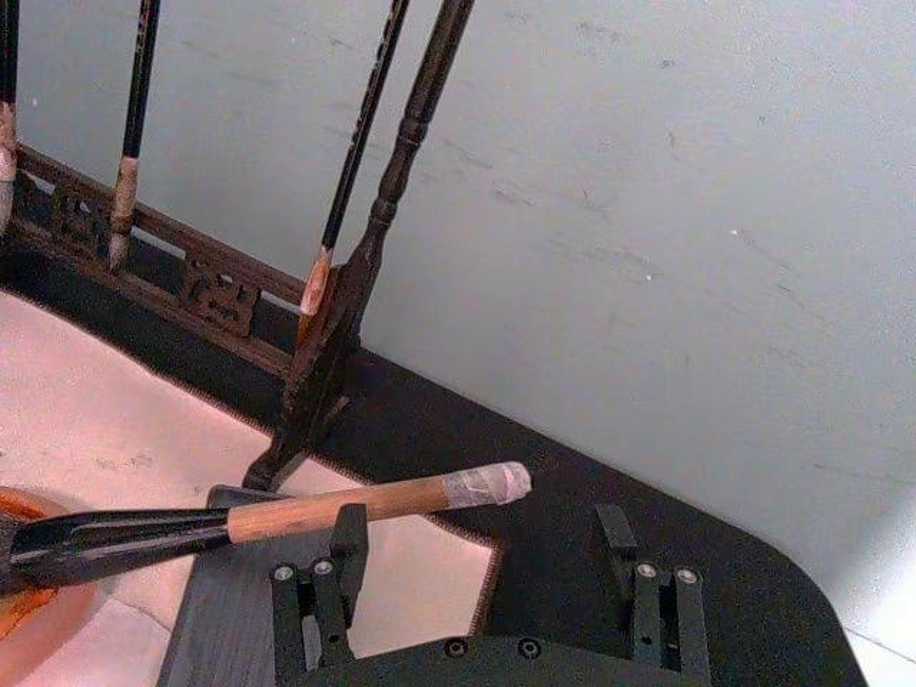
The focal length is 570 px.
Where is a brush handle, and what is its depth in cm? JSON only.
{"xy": [501, 483], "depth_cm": 21.8}
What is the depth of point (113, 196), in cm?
31.3
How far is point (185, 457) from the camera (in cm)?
31.3
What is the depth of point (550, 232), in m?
0.42
